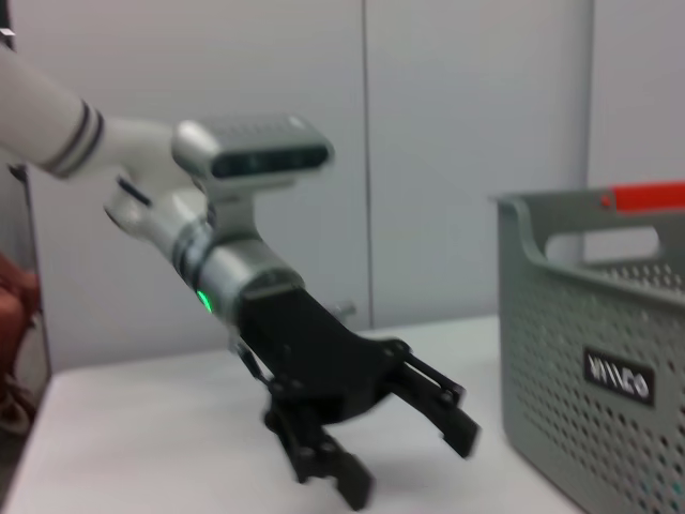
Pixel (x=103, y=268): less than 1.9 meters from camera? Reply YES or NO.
YES.
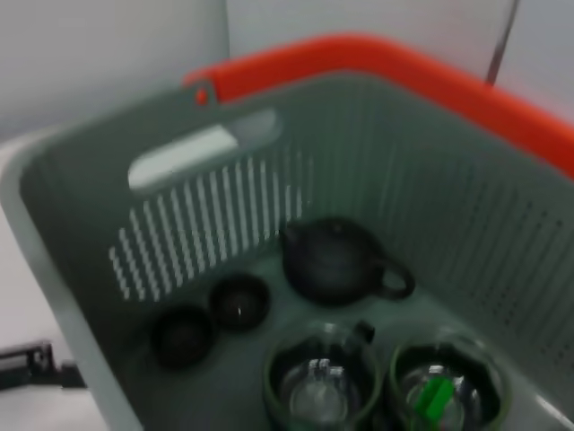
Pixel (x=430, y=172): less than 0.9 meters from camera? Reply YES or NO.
YES.
